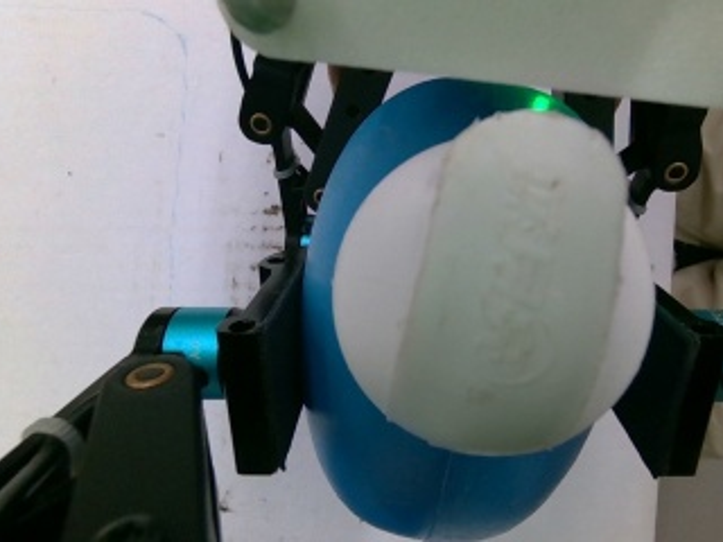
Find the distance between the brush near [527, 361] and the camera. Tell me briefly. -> I don't see the brush anywhere in the frame.
